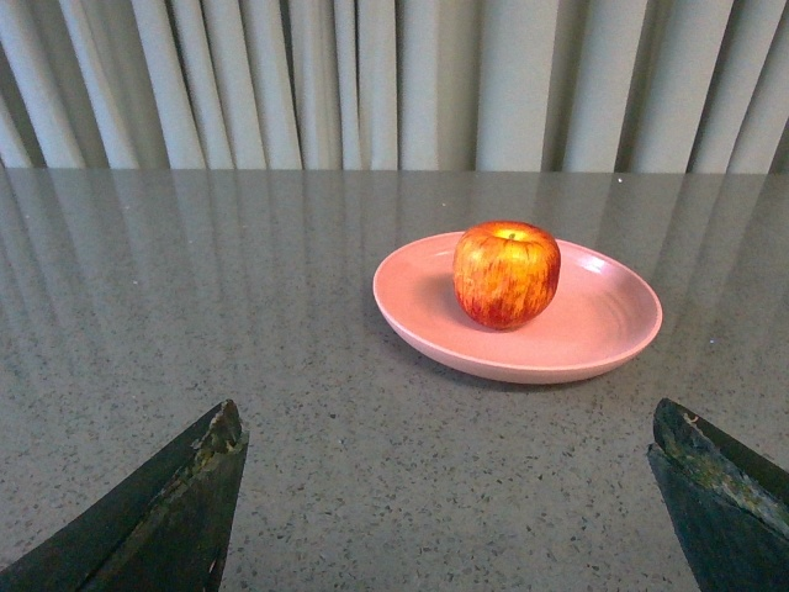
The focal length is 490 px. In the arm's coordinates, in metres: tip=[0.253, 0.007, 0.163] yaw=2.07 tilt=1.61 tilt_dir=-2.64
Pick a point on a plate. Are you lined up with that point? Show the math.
Plate: at (592, 334)
Spot straight below the gripper: below the picture
Gap right in the picture ≈ 0.124 m
Gap up in the picture ≈ 0.199 m
Picture right, in the arm's axes = (cos(yaw), sin(yaw)) = (cos(2.07), sin(2.07)) = (-0.479, 0.878)
Picture up, in the arm's axes = (-sin(yaw), cos(yaw)) = (-0.878, -0.479)
Move = gap right * picture right + gap up * picture up = 0.124 * (-0.479, 0.878) + 0.199 * (-0.878, -0.479) = (-0.234, 0.014) m
Goal = tip + move = (0.253, 0.007) + (-0.234, 0.014) = (0.019, 0.021) m
Distance to move = sqrt((-0.234)^2 + 0.014^2) = 0.234 m
Lined up (within 0.02 m)? 0.234 >= 0.02, so no
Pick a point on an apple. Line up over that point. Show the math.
Apple: at (506, 275)
Spot straight below the gripper: below the picture
Gap right in the picture ≈ 0.059 m
Gap up in the picture ≈ 0.189 m
Picture right, in the arm's axes = (cos(yaw), sin(yaw)) = (cos(2.07), sin(2.07)) = (-0.479, 0.878)
Picture up, in the arm's axes = (-sin(yaw), cos(yaw)) = (-0.878, -0.479)
Move = gap right * picture right + gap up * picture up = 0.059 * (-0.479, 0.878) + 0.189 * (-0.878, -0.479) = (-0.194, -0.039) m
Goal = tip + move = (0.253, 0.007) + (-0.194, -0.039) = (0.059, -0.032) m
Distance to move = sqrt((-0.194)^2 + (-0.039)^2) = 0.198 m
Lined up already (within 0.02 m)? 0.198 >= 0.02, so no
